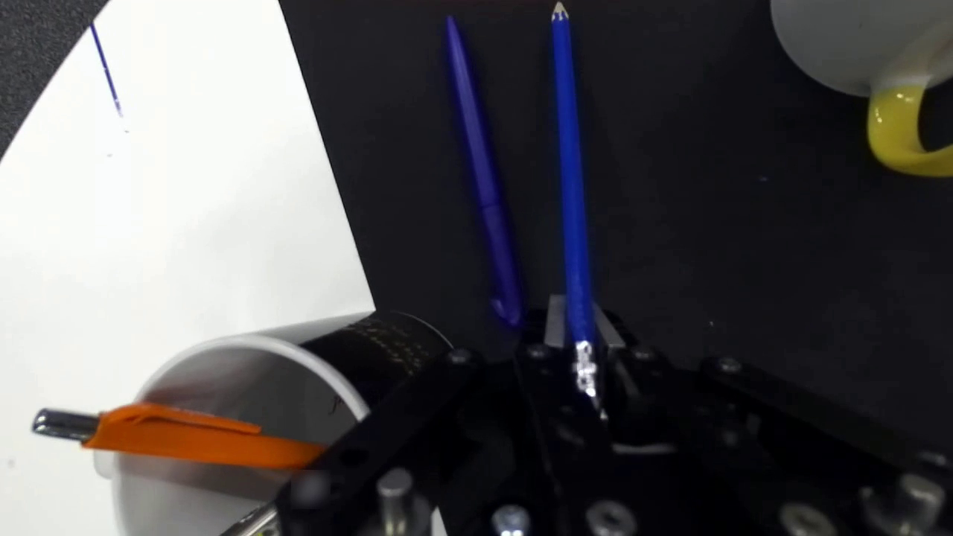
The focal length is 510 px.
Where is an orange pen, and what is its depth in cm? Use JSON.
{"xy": [202, 438], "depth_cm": 15.4}
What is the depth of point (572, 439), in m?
0.087
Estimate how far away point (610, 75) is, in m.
0.218
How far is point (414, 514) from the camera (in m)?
0.088
